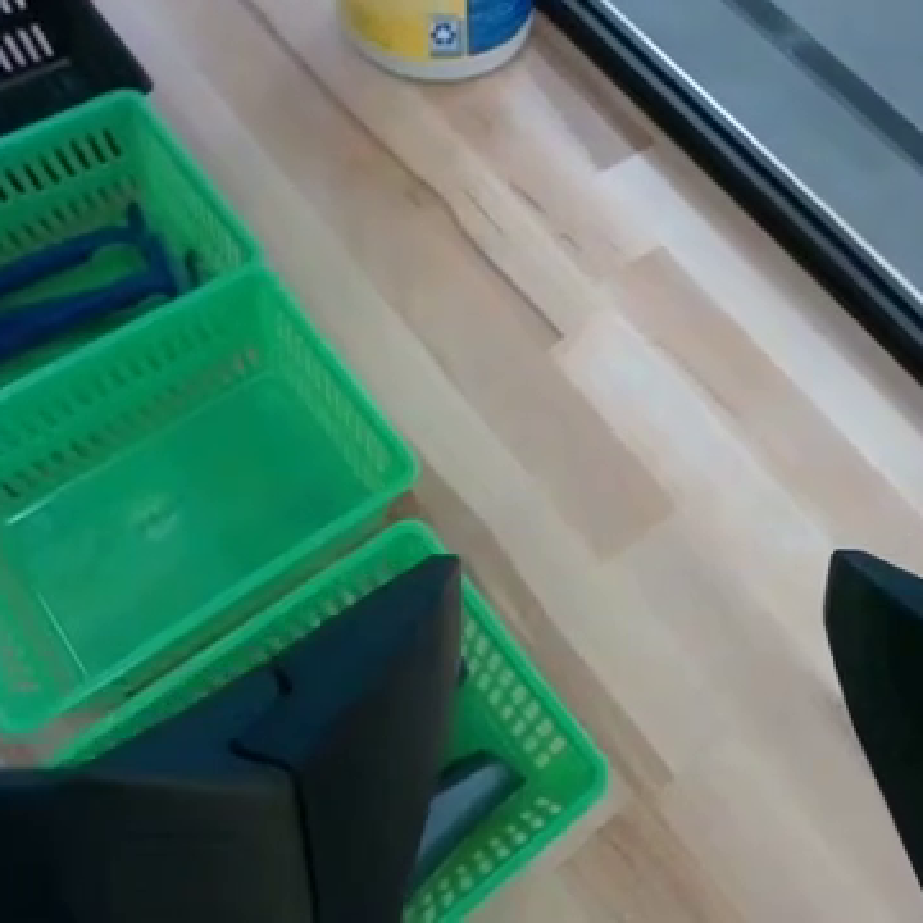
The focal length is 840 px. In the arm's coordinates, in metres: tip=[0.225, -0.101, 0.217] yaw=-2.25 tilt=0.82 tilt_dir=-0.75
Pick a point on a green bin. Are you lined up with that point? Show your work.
Green bin: at (116, 508)
Spot straight below the gripper: (580, 762)
Error right in the picture ≈ -0.182 m
Error up in the picture ≈ 0.098 m
Picture right, in the arm's axes = (cos(yaw), sin(yaw)) = (cos(-2.25), sin(-2.25)) = (-0.628, -0.778)
Picture up, in the arm's axes = (-sin(yaw), cos(yaw)) = (0.778, -0.628)
Move = error right · picture right + error up · picture up = -0.182 · (-0.628, -0.778) + 0.098 · (0.778, -0.628) = (0.191, 0.080) m
New position = tip + move = (0.225, -0.101) + (0.191, 0.080) = (0.416, -0.021) m
Distance to move = √(0.191² + 0.080²) = 0.207 m
Lined up (within 0.02 m)? 0.207 ≥ 0.02, so no
